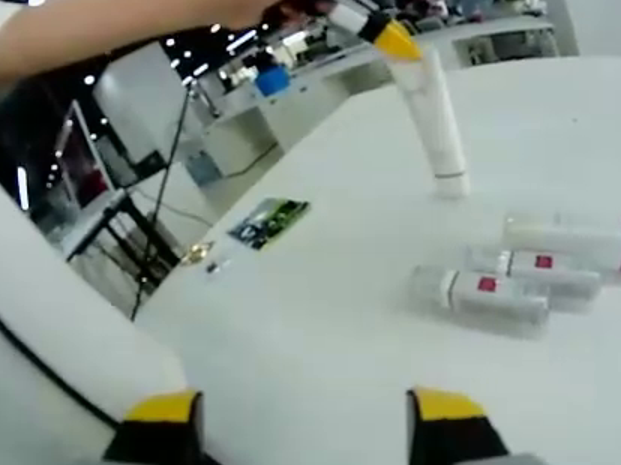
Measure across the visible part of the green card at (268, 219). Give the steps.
True size: about 12.4 cm
Endpoints: (242, 243), (293, 199)
Size in pixels = sqrt((293 - 242)^2 + (243 - 199)^2) = 67 px
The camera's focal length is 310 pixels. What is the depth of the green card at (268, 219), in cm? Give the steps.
Depth = focal length * true size / size in pixels = 310 * 12.4 / 67 = 57.4 cm
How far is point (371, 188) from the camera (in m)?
0.475
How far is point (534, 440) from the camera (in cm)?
13.2
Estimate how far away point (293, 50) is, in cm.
503.5
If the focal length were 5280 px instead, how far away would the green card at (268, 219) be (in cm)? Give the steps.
Depth = focal length * true size / size in pixels = 5280 * 12.4 / 67 = 977.2 cm
